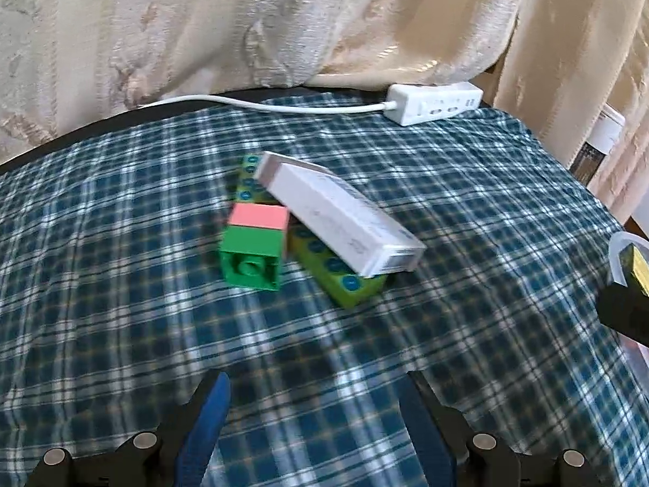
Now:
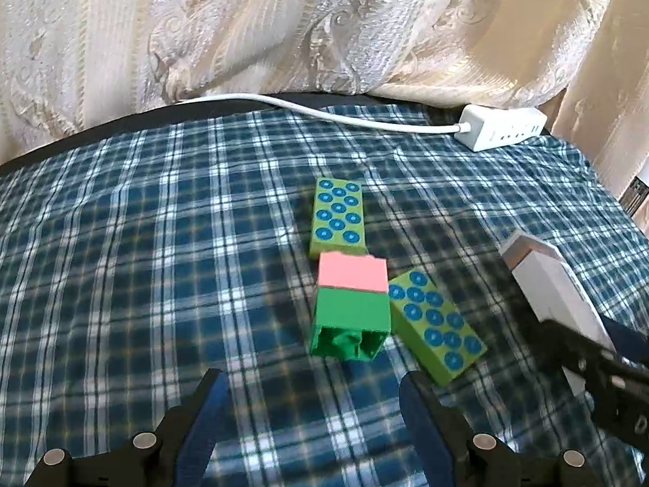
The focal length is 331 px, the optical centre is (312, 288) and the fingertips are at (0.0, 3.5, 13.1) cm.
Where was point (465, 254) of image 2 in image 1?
[379, 206]
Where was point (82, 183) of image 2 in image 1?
[57, 179]
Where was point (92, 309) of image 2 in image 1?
[65, 271]
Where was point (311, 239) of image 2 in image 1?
[235, 201]
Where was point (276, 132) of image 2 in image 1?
[219, 125]
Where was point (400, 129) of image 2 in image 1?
[330, 112]
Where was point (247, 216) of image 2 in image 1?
[189, 191]
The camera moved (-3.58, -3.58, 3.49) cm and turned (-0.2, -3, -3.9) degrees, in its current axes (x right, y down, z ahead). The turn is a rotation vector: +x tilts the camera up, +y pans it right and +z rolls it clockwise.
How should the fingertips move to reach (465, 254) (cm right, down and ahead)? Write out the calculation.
Same point in image 1: (379, 206)
Lens distortion: too large to triangulate
Depth by eye ≈ 20.6 cm
Right of the camera ≈ 10.3 cm
Down from the camera ≈ -2.3 cm
From the fingertips = (right, down, depth) - fingertips = (10.3, -2.3, 20.6) - (0.0, 3.5, 13.1) = (10.3, -5.8, 7.5) cm
If I closed now, would that point be between the fingertips? no
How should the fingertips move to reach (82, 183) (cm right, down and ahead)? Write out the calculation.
Same point in image 1: (57, 179)
Lens distortion: too large to triangulate
Depth by eye ≈ 22.0 cm
Right of the camera ≈ -19.5 cm
Down from the camera ≈ -8.9 cm
From the fingertips = (right, down, depth) - fingertips = (-19.5, -8.9, 22.0) - (0.0, 3.5, 13.1) = (-19.5, -12.4, 8.9) cm
If I closed now, would that point be between the fingertips? no
